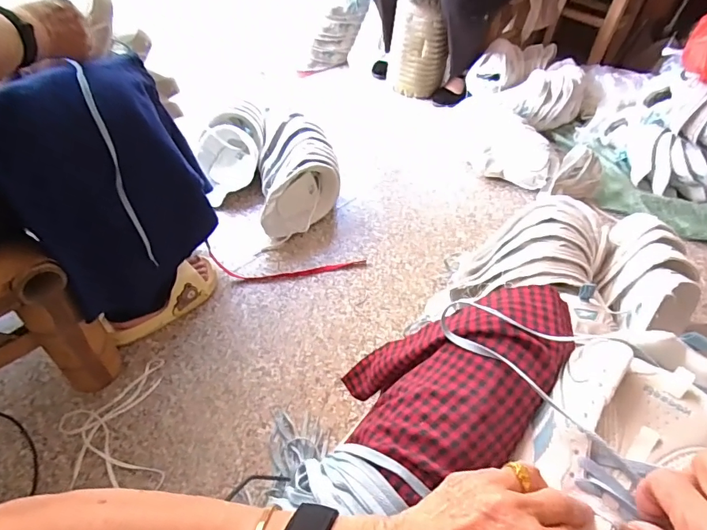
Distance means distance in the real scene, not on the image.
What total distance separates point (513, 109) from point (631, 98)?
1.185ft

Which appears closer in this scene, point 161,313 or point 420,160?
point 161,313

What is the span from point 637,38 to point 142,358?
6.285ft

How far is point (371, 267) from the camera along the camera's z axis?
103.0 cm

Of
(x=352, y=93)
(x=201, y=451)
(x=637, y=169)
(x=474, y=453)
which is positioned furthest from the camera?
(x=352, y=93)

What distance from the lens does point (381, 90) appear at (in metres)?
1.559

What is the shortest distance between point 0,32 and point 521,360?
66.8 centimetres

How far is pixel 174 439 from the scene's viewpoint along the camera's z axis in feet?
2.426

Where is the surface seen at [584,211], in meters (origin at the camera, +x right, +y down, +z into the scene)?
(0.415, -0.097, 0.795)

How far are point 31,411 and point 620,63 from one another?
2104 mm

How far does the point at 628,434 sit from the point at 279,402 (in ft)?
1.968

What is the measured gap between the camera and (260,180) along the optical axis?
1.136 meters

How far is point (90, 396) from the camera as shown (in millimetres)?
772

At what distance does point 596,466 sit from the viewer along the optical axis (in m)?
0.309

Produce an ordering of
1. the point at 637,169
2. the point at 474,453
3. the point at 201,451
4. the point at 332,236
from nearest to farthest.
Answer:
the point at 474,453
the point at 201,451
the point at 332,236
the point at 637,169

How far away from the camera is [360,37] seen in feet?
5.419

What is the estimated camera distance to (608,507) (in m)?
0.299

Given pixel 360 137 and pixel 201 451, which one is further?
pixel 360 137

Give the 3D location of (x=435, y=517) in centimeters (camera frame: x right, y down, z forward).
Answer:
(4.6, 14.2, 24.9)

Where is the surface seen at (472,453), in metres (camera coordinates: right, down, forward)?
(0.091, 0.145, 0.340)

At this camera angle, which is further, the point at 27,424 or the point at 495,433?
the point at 27,424

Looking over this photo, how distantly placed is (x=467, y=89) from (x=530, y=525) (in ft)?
4.795

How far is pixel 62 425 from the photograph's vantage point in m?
0.729
